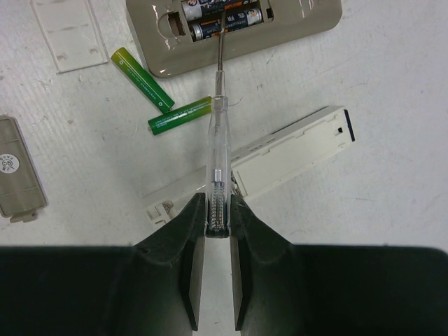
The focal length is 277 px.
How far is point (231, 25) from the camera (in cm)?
15.7
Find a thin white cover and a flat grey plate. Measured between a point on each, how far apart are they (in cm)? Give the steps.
Thin white cover: at (69, 31), depth ≈ 15.0 cm
Flat grey plate: at (17, 168), depth ≈ 15.6 cm
Difference across the image ≈ 8.2 cm
Depth difference = 15.6 - 15.0 = 0.6 cm
Distance = sqrt(difference across the image^2 + depth difference^2) = sqrt(8.2^2 + 0.6^2) = 8.2 cm
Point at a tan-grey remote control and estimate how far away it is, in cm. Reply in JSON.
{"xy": [301, 17], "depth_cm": 16.7}
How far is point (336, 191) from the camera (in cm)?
22.6
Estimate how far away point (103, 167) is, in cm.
17.1
